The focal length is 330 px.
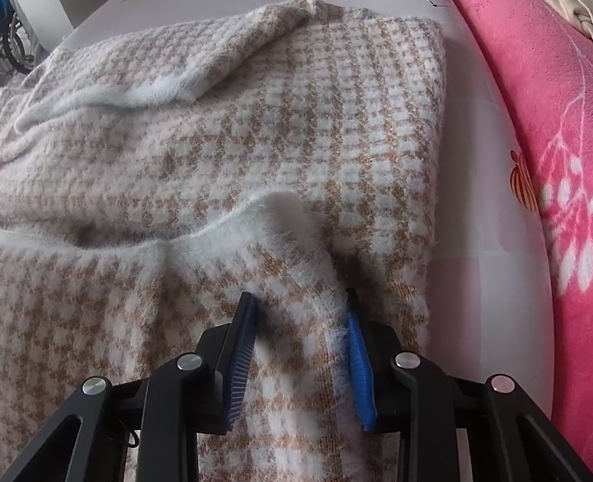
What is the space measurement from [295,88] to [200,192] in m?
0.081

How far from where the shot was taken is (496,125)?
6.11 inches

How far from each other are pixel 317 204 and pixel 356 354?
6.0cm

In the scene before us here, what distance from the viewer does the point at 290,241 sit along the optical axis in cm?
10.5

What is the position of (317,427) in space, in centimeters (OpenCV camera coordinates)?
(0.7, 6.0, 9.1)

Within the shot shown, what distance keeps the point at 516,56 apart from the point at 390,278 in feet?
0.713

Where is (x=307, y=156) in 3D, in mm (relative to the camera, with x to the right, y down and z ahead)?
(5, -39, 145)

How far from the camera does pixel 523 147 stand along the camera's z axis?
0.545 ft

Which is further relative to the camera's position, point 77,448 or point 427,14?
point 427,14

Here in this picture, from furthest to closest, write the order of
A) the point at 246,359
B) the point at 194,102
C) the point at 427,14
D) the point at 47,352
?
1. the point at 427,14
2. the point at 194,102
3. the point at 47,352
4. the point at 246,359

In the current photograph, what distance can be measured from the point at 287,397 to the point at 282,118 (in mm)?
127

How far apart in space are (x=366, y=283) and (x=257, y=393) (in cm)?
5.8

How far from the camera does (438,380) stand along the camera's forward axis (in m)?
0.066

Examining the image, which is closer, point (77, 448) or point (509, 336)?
point (77, 448)

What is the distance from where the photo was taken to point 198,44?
0.604 ft

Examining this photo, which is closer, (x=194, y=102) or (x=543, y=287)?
(x=543, y=287)

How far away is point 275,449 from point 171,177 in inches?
4.97

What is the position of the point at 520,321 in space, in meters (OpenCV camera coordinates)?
(0.096, 0.036, 0.113)

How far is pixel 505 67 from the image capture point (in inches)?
7.34

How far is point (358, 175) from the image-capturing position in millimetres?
131

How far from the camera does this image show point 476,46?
197 mm

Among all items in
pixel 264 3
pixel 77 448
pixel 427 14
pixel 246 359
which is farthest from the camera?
pixel 264 3

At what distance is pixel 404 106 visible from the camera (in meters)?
0.147
